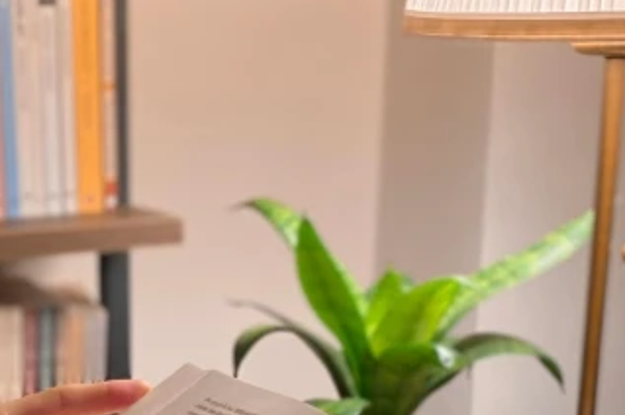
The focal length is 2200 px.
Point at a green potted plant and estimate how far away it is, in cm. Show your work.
Position in the image: (398, 333)
Edges: (234, 353), (586, 239)
Size in the image = √((586 - 234)² + (353 - 239)²) = 370 px
Actual size ≈ 19.1 cm
Depth = focal length × actual size / size in the image = 2200 × 19.1 / 370 = 113.6 cm
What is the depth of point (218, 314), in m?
1.425
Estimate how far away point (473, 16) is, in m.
0.958
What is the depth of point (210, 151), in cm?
138.7
